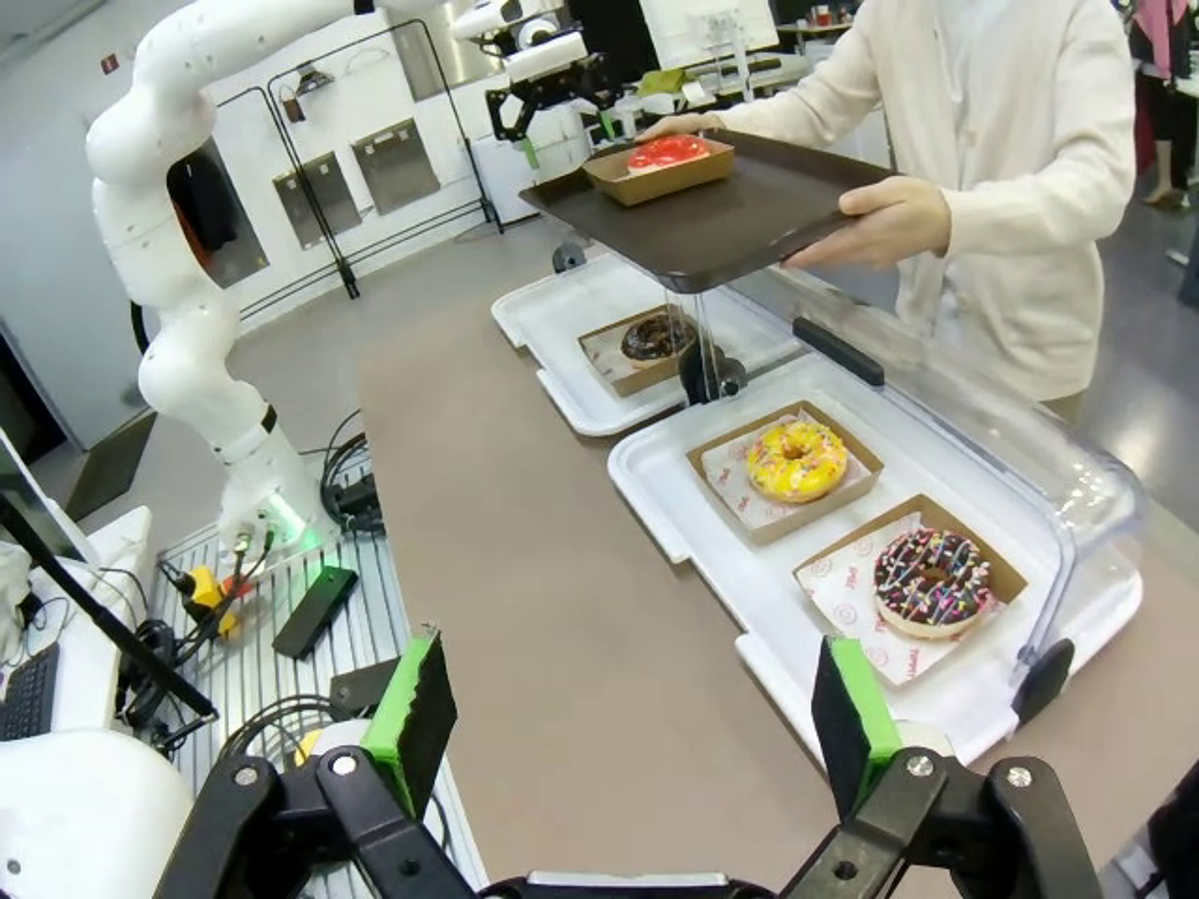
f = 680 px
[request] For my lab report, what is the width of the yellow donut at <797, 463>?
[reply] Approx. 9.5 cm.
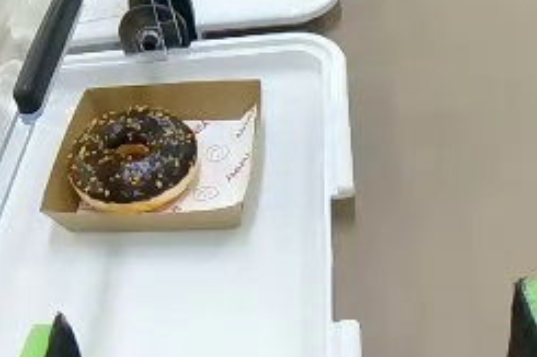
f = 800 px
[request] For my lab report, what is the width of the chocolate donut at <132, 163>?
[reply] Approx. 8.9 cm.
